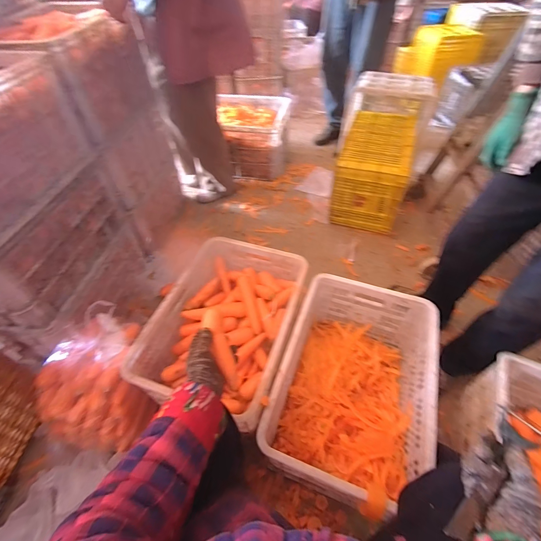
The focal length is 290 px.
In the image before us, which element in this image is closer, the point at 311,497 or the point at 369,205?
the point at 311,497

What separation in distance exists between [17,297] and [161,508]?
2.247 ft

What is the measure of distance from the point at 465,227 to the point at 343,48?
4.596 ft

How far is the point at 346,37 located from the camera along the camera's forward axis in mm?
1586

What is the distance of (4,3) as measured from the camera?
83.8 centimetres

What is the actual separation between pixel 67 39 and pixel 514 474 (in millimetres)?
1341

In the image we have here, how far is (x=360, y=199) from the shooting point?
1.306 meters

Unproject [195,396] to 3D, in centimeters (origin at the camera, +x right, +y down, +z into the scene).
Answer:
(-11.6, 19.4, 45.4)

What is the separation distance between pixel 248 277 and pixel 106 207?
54.8 cm

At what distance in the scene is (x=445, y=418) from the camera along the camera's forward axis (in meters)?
0.914

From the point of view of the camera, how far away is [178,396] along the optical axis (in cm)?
45.7

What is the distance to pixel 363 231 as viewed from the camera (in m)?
1.383

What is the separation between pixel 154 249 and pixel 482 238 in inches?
48.59

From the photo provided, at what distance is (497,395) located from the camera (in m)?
0.690

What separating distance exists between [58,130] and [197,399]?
31.94 inches

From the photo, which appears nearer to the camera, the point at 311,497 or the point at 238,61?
the point at 311,497

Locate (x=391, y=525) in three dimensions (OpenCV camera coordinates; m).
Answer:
(0.190, 0.399, 0.461)

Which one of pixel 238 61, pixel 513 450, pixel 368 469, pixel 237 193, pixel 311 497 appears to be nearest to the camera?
pixel 513 450

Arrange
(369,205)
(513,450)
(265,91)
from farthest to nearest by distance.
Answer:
1. (265,91)
2. (369,205)
3. (513,450)

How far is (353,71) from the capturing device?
1.586 meters

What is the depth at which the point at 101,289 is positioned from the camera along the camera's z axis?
39.58 inches

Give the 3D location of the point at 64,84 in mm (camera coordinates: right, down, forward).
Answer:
(-567, -511, 809)
